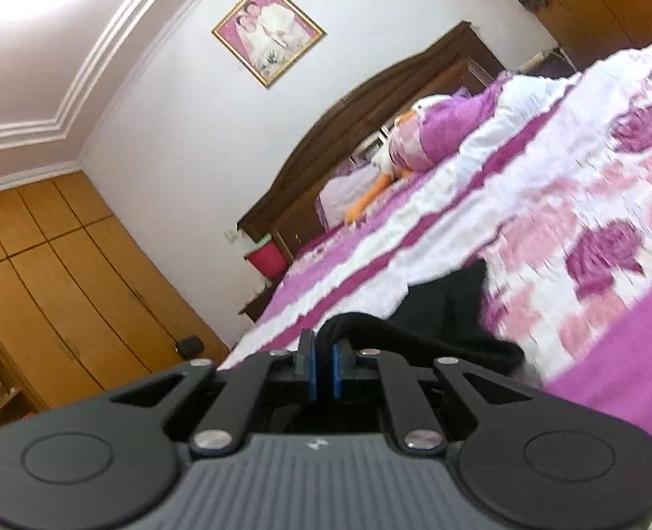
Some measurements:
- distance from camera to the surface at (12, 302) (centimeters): 162.4
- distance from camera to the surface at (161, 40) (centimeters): 221.7
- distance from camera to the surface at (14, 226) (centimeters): 187.7
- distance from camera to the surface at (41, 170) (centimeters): 228.1
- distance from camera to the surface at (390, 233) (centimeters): 93.7
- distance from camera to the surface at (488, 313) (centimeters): 35.2
